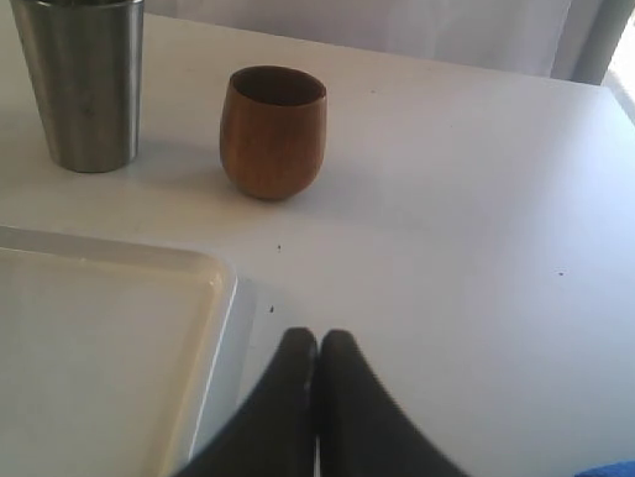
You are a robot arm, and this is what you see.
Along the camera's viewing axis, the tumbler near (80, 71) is 38 centimeters out.
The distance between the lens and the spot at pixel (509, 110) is 63 centimeters.
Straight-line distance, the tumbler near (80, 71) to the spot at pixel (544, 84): 52 centimeters.
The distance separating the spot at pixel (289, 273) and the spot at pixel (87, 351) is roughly 13 centimeters.
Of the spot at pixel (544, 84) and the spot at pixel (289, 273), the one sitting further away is the spot at pixel (544, 84).
